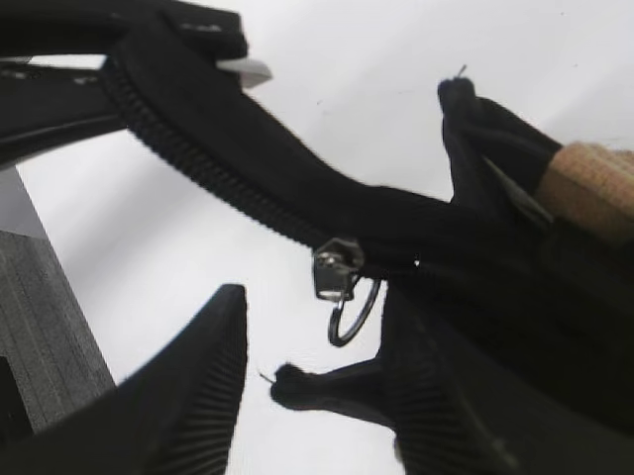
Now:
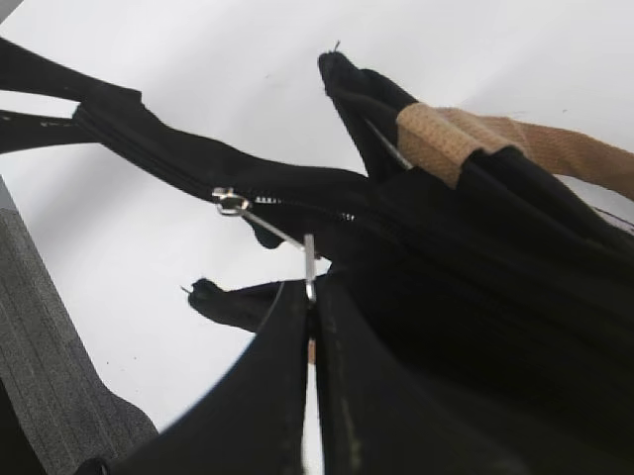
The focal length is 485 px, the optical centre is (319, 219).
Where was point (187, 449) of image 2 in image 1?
on the gripper
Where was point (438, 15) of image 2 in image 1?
[514, 31]
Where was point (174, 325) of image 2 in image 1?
hidden
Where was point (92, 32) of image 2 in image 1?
hidden
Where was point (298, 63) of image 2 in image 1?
[354, 87]
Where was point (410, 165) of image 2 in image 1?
[550, 217]
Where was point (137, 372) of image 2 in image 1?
hidden
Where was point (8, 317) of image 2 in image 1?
[36, 341]
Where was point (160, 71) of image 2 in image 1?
hidden
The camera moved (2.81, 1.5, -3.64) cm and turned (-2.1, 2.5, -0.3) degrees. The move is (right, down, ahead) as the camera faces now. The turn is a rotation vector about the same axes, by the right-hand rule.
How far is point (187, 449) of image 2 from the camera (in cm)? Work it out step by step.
In image 1: it moves with the camera, so can't triangulate
Depth by eye: about 5.8 cm
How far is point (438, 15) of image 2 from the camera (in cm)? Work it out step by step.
In image 1: (514, 31)
Lens distortion: small
With the camera's turn undone = (514, 31) rotated by (2.1, -2.5, 0.3) degrees = (494, 15)
Shift in x = 494 - 438 = 56 px
Pixels from centre = 494 - 319 = 175 px
Depth = (focal length * move right - pixels from centre * move ahead) / shift = (485 * 2.81 - 175 * (-3.64)) / 56 = (1362.85 - (-637)) / 56 = 1999.85 / 56 = 35.7 cm
